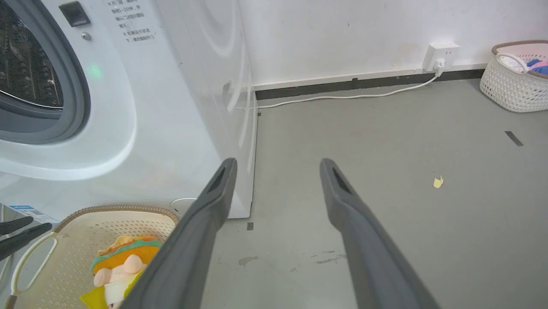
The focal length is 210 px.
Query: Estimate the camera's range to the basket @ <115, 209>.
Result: About 43.6cm.
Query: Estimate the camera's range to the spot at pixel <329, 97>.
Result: About 84.7cm.
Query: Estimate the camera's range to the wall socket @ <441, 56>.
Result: About 72.5cm.
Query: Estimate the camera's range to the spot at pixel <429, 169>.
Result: About 58.2cm.
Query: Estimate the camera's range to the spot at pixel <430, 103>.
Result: About 75.7cm.
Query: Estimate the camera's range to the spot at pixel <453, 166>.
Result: About 57.9cm.
